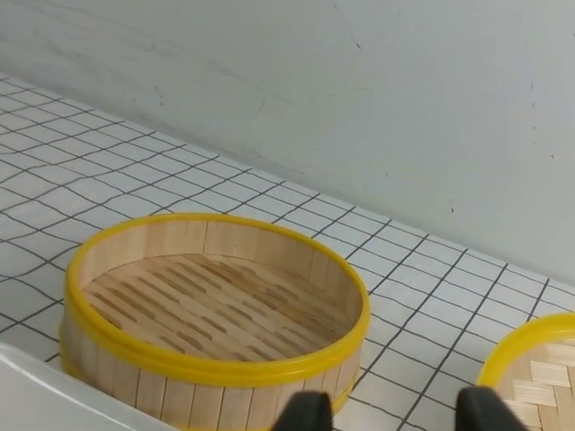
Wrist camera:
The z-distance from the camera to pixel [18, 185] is 819 millimetres.
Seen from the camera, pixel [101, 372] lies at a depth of 508 millimetres.
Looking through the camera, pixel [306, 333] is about 595 millimetres away.
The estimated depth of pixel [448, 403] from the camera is 584 millimetres.
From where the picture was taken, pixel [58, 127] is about 992 millimetres away.
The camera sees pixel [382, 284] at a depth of 747 millimetres.
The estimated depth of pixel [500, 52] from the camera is 781 millimetres.
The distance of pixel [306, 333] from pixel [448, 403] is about 124 millimetres.
